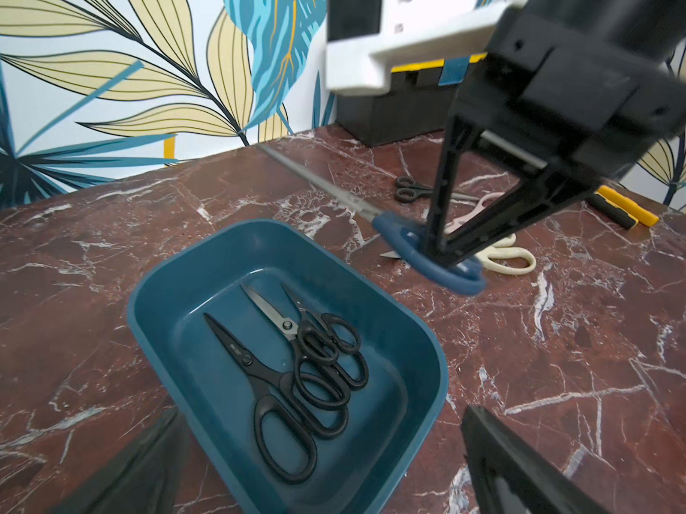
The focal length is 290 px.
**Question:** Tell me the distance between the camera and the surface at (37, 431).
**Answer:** Around 21.3cm.

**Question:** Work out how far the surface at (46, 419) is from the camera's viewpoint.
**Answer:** Around 21.9cm.

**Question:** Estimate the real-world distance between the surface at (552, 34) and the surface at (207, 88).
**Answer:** Around 55.6cm.

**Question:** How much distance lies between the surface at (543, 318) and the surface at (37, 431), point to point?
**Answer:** Around 48.2cm.

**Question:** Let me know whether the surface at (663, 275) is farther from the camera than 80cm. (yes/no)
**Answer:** No.

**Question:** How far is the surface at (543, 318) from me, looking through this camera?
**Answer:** Around 33.3cm.

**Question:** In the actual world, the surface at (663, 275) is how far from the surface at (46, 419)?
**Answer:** Around 68.1cm.

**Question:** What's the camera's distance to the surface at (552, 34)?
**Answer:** Around 9.6cm.

